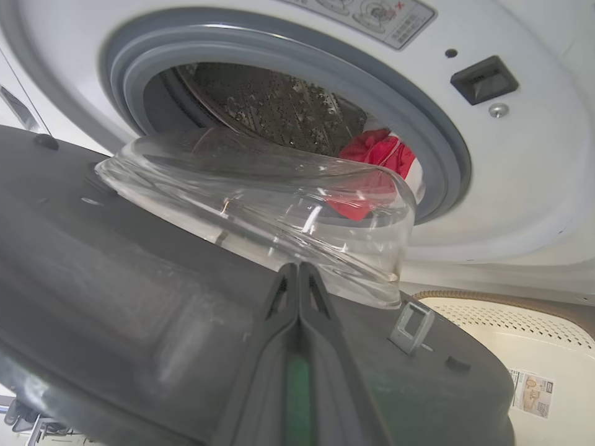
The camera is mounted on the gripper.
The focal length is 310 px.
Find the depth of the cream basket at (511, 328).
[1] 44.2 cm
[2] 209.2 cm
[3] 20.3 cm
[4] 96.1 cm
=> [1]
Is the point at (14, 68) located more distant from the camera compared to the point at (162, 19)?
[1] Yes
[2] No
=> [1]
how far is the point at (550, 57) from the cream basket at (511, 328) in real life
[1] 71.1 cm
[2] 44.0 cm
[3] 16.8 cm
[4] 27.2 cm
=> [2]
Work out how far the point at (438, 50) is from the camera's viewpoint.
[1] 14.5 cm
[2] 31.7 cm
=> [1]
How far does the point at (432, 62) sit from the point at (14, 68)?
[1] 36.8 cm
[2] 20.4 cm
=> [1]
